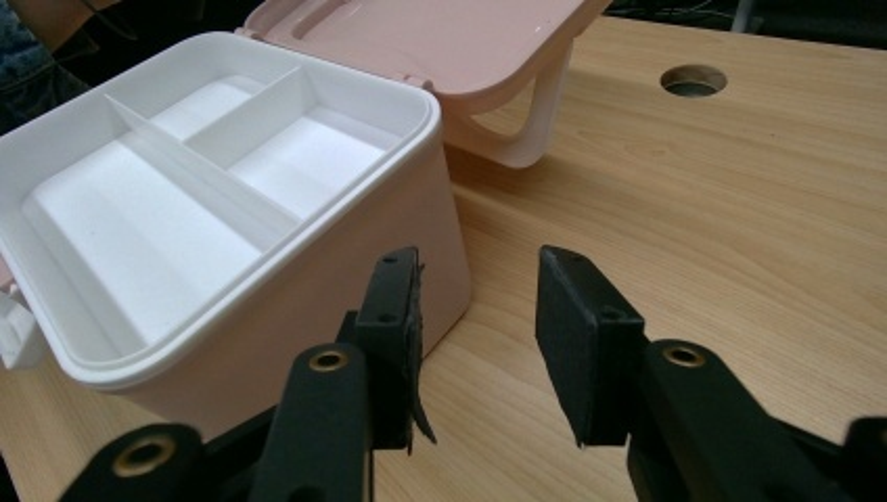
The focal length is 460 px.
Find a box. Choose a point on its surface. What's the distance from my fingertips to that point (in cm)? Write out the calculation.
Where the fingertips would meet: pixel (478, 285), depth ≈ 11.2 cm
Box: pixel (214, 191), depth ≈ 21.6 cm
Ahead = object depth - fingertip depth = 21.6 - 11.2 = 10.4 cm
Right of the fingertips ≈ -11.8 cm
Down from the fingertips ≈ -3.7 cm
Straight-line distance = √(ahead² + right² + down²) = √(10.4² + (-11.8)² + (-3.7)²) = 16.2 cm
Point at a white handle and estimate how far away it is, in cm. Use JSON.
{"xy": [24, 341], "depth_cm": 17.8}
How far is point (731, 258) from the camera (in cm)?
26.1
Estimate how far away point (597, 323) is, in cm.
7.3
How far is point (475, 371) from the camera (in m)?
0.248
